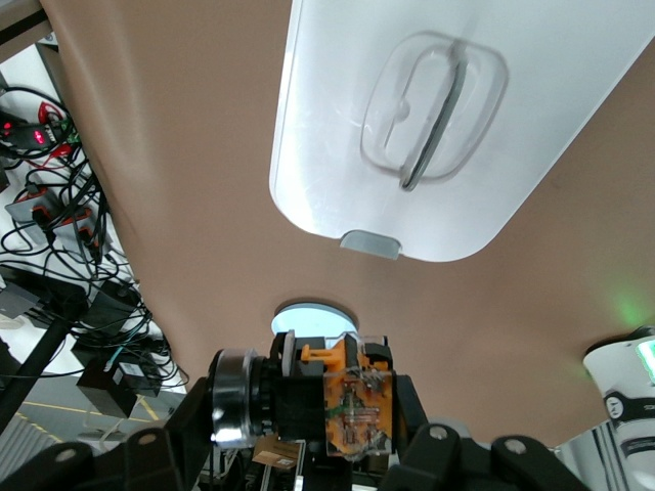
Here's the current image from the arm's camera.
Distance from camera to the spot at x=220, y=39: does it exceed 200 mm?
yep
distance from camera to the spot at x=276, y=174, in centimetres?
38 cm
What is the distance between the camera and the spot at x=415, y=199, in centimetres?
38 cm
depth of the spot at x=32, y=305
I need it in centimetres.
90 cm
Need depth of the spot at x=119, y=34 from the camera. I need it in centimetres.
45 cm
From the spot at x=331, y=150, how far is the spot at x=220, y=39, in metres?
0.21 m
